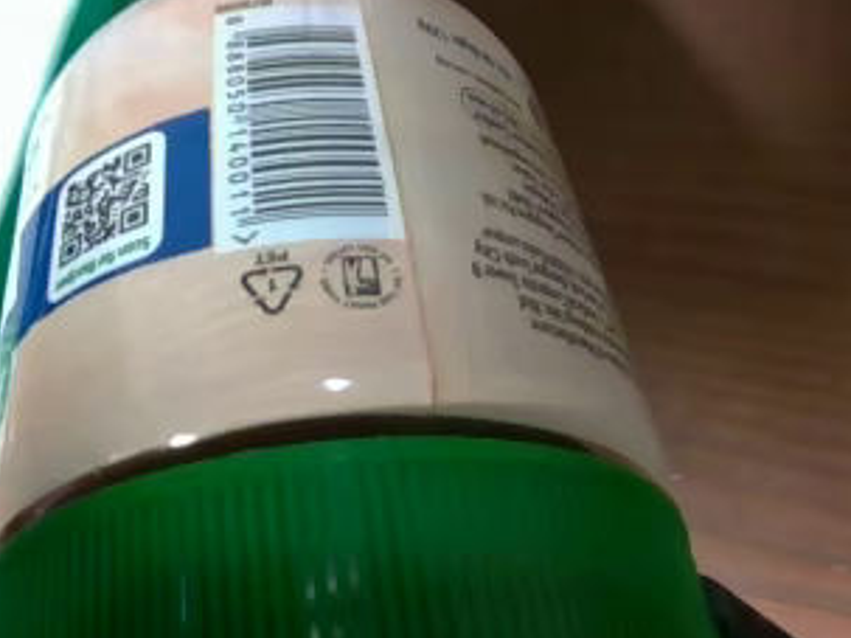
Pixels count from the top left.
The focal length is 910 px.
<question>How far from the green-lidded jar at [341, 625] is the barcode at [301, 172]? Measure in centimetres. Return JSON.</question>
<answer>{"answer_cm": 3.9}</answer>
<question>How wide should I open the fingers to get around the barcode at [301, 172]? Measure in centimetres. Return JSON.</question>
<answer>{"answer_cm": 1.5}</answer>
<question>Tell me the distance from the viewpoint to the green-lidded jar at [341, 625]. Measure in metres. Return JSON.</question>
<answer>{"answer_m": 0.058}</answer>
